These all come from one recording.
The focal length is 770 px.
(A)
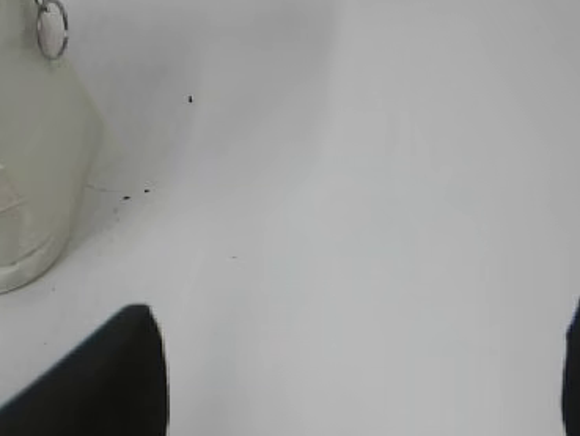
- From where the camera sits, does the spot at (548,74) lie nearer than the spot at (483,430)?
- no
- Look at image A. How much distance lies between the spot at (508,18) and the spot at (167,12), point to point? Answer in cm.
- 22.2 cm
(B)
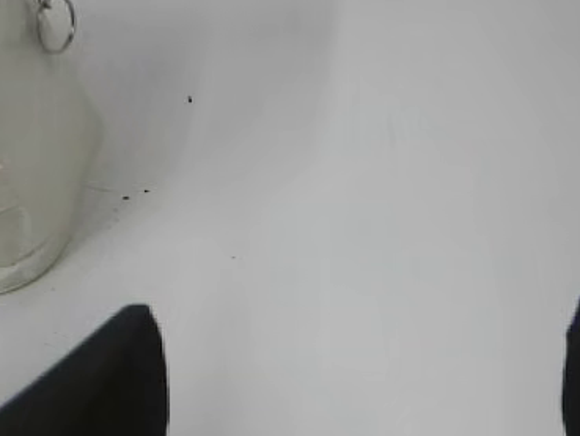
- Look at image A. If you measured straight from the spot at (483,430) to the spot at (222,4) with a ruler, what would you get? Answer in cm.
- 32.6 cm
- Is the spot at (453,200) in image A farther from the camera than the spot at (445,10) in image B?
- no
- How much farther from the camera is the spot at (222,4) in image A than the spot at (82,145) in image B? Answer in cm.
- 7.4 cm
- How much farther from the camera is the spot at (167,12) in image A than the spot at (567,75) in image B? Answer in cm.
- 8.8 cm
